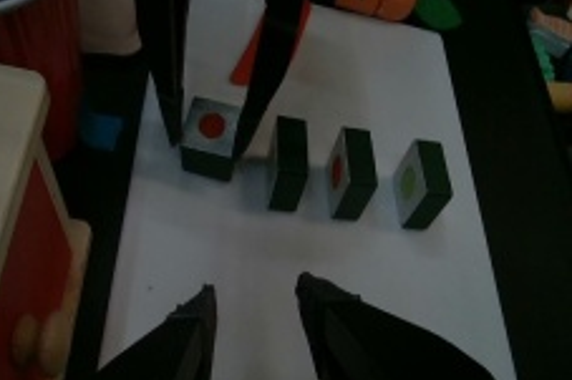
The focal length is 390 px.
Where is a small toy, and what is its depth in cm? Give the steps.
Location: (422, 182)
Endpoints: (397, 188), (449, 180)
Apparent size = sqrt((449 - 397)**2 + (188 - 180)**2) = 53 px
Physical size ~ 3.7 cm
Distance from the camera = focal length * physical size / apparent size = 390 * 3.7 / 53 = 27.2 cm
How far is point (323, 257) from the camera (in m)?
0.267
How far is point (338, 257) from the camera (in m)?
0.269
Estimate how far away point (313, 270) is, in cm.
26.3
